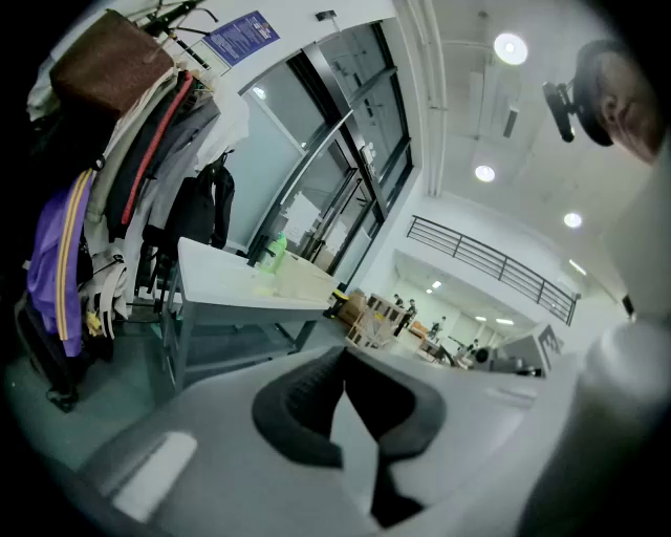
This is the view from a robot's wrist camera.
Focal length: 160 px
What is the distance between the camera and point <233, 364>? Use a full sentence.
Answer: The distance from the camera to point <233, 364> is 0.55 metres.
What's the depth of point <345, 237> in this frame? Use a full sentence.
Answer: The camera is separated from point <345, 237> by 2.93 metres.
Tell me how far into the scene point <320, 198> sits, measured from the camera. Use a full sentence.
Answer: Point <320, 198> sits 2.02 metres from the camera.
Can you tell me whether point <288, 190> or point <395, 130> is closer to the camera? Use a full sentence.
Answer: Comparing how far point <288, 190> and point <395, 130> are from the camera, the nearer is point <288, 190>.
